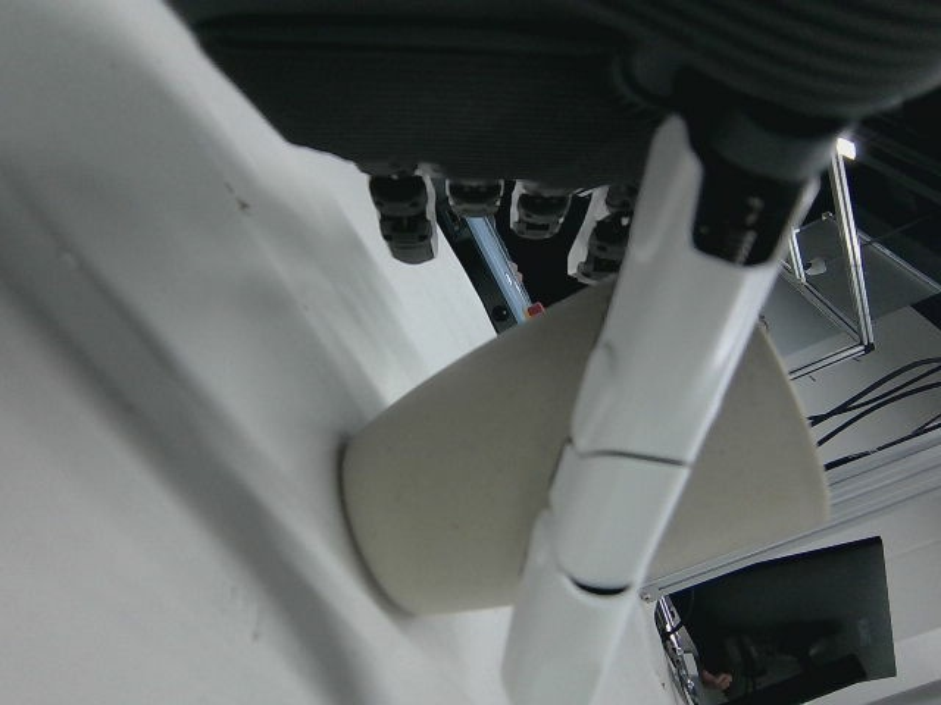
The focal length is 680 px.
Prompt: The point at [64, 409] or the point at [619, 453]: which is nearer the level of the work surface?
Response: point at [64, 409]

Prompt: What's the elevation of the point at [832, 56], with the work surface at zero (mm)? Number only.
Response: 103

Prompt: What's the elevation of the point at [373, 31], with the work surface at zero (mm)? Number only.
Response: 67

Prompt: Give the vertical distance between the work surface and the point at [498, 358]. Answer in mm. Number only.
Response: 53

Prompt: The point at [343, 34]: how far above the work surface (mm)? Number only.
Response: 64

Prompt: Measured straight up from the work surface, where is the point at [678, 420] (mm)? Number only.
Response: 80

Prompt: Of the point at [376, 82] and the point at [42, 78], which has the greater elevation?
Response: point at [376, 82]

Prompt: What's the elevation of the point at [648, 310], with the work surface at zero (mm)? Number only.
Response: 82

